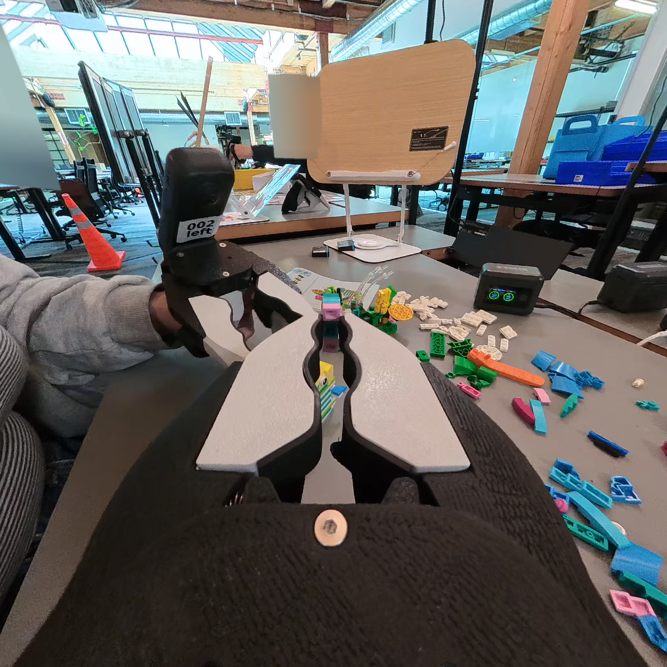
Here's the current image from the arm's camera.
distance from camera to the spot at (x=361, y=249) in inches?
Somewhere near 27.2 in.
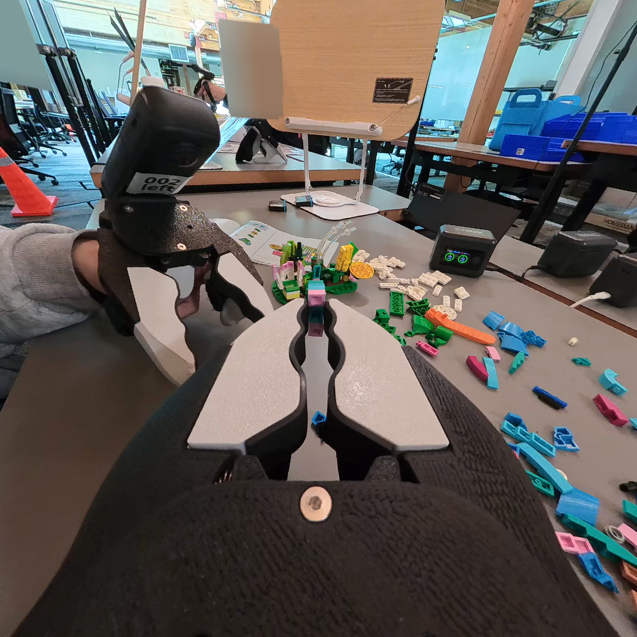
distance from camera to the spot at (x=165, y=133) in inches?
Somewhere near 5.7 in.
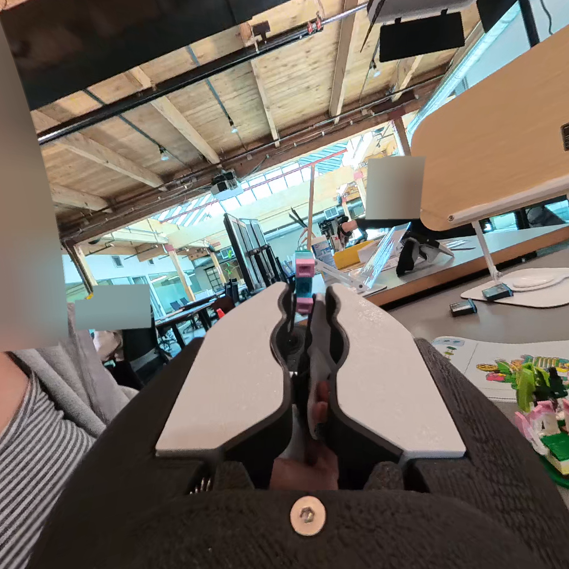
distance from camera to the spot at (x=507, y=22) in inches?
Somewhere near 141.1 in.
